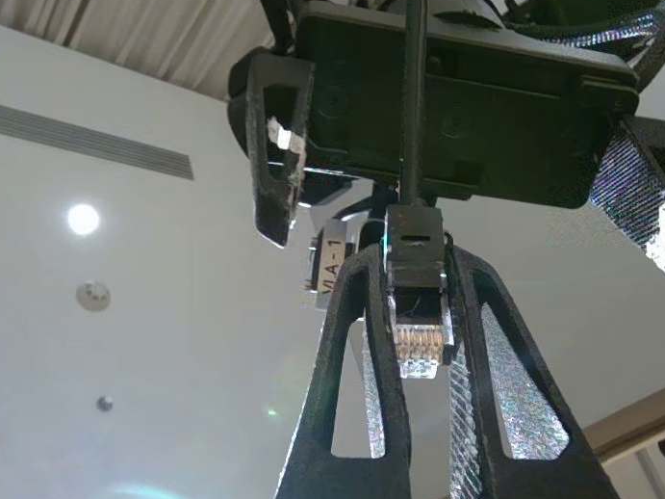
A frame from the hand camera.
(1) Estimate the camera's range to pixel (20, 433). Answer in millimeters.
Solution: around 1564 millimeters
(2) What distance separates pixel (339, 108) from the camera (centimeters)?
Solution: around 22.4 centimeters
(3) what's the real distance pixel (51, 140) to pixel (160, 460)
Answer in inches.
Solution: around 44.3 inches
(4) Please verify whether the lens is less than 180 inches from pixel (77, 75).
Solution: yes
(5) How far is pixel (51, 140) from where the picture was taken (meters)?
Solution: around 2.128 meters
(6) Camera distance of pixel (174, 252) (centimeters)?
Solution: around 213.7 centimeters
